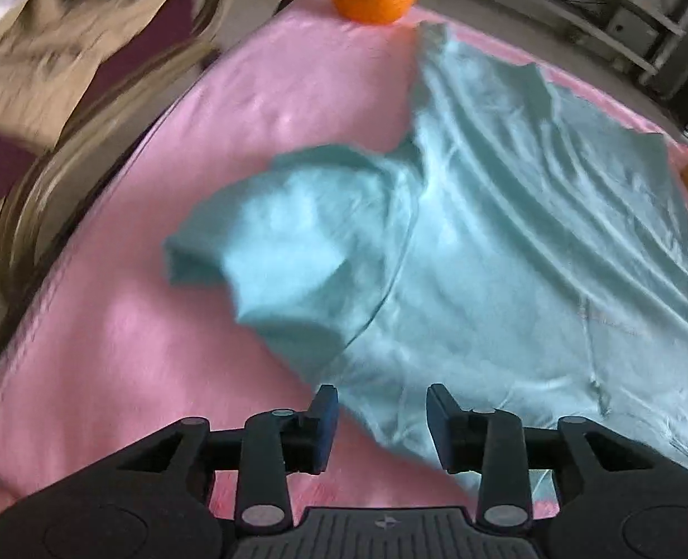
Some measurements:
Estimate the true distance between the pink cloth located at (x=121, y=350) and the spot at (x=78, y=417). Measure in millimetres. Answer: 39 mm
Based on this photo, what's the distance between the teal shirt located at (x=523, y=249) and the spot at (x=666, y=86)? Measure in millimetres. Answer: 2432 mm
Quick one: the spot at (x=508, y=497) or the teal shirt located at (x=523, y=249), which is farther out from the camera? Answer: the teal shirt located at (x=523, y=249)
